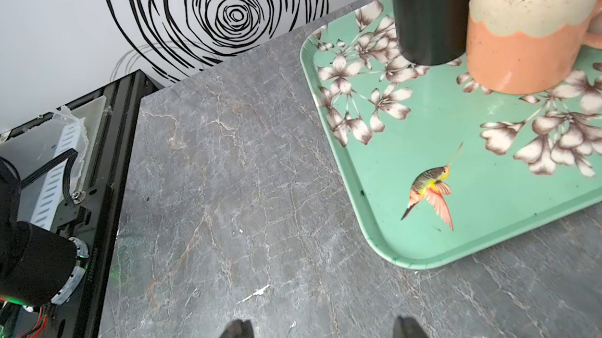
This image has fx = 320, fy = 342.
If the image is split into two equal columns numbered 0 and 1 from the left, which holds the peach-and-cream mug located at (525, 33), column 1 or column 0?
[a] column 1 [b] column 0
a
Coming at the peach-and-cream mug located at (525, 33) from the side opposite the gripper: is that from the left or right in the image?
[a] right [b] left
a
